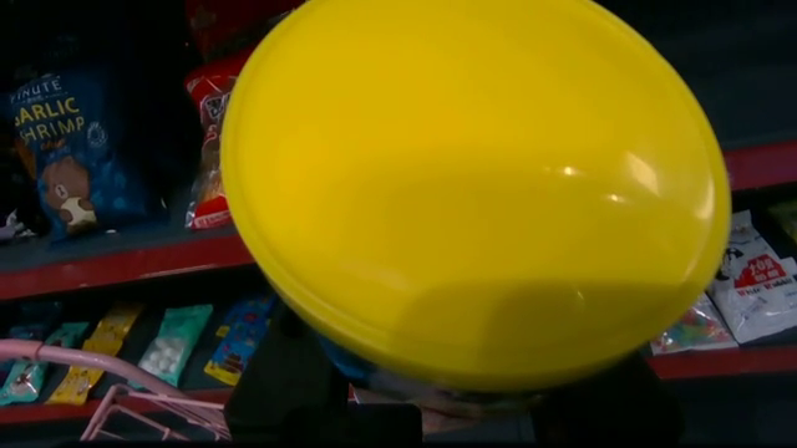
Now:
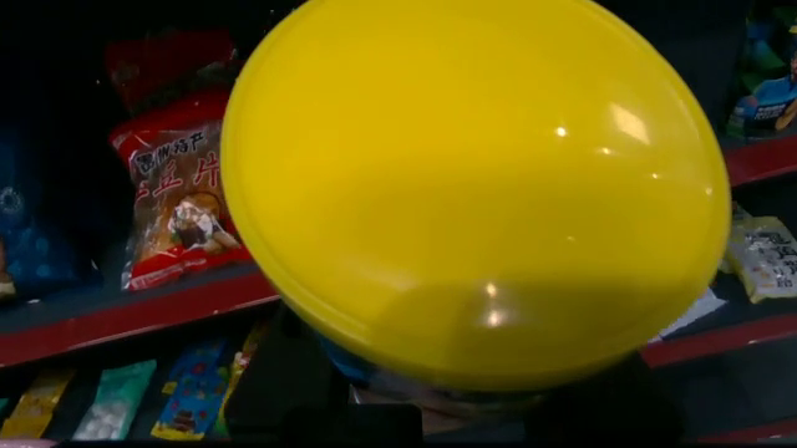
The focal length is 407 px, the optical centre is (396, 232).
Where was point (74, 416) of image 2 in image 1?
[141, 344]
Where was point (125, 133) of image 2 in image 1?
[198, 78]
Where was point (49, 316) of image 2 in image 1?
[122, 246]
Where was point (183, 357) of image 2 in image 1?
[237, 305]
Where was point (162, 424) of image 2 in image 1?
[214, 364]
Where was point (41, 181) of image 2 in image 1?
[123, 120]
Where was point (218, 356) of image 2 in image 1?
[267, 309]
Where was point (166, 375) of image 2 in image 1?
[221, 318]
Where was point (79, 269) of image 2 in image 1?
[150, 205]
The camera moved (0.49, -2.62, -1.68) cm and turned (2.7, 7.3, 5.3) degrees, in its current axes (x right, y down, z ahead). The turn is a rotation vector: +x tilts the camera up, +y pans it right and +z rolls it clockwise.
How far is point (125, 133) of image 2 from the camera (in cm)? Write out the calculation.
In image 1: (198, 78)
Lens distortion: small
Corrected for the turn = (198, 78) rotated by (-2.7, -7.3, -5.3) degrees = (119, 111)
Parallax in y = 111 − 133 = -22 px
Pixels from centre = 111 − 232 = -121 px
Depth = (focal length × move down − pixels from centre × move ahead) ÷ parallax = (407 × (-2.62) − (-121) × (-1.68)) ÷ (-22) = (-1066.34 − 203.28) ÷ (-22) = -1269.62 ÷ (-22) = 57.7 cm
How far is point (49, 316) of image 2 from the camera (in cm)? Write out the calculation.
In image 1: (122, 246)
Lens distortion: small
Corrected for the turn = (122, 246) rotated by (-2.7, -7.3, -5.3) degrees = (41, 298)
Parallax in y = 298 − 316 = -18 px
Pixels from centre = 298 − 232 = 66 px
Depth = (focal length × move down − pixels from centre × move ahead) ÷ parallax = (407 × (-2.62) − 66 × (-1.68)) ÷ (-18) = (-1066.34 − (-110.88)) ÷ (-18) = -955.46 ÷ (-18) = 53.1 cm
